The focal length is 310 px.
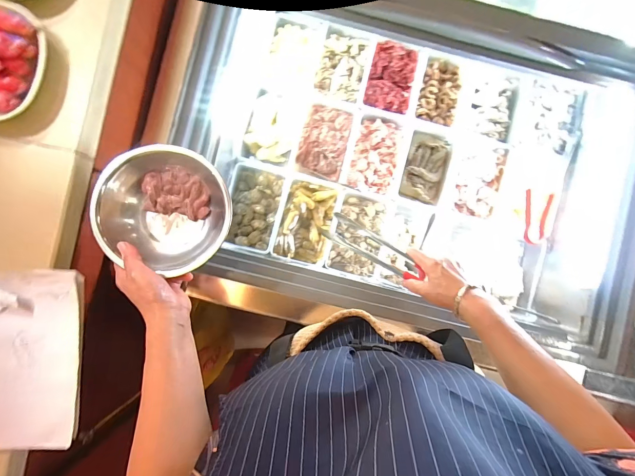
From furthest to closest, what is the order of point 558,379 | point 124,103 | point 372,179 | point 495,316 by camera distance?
point 372,179, point 124,103, point 495,316, point 558,379

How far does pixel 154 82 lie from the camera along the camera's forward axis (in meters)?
0.509

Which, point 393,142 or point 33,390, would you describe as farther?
point 393,142

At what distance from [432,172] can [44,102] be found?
72.0cm

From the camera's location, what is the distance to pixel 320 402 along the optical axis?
0.194 metres

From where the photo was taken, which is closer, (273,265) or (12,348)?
(12,348)

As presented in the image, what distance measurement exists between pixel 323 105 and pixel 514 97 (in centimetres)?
46.6

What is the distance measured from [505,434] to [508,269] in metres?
0.682

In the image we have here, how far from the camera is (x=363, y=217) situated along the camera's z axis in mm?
723

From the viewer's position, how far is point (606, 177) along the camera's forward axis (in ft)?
1.938

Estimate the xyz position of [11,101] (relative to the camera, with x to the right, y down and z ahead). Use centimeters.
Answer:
(-36.0, -16.0, 37.6)

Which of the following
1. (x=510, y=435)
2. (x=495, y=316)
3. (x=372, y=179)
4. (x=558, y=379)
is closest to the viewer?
(x=510, y=435)

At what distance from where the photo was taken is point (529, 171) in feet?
2.346

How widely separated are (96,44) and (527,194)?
819mm

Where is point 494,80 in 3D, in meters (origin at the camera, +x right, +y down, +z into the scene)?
(0.438, -0.387, 0.758)

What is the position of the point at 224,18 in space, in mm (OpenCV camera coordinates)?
(-162, -384, 555)

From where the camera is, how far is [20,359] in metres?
0.384

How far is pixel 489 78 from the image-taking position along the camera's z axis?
0.763 m

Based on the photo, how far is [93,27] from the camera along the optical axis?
404mm

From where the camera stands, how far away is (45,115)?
0.398 m

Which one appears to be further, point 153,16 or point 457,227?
point 457,227

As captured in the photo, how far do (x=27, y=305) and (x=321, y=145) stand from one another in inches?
23.43

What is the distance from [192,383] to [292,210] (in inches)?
16.76
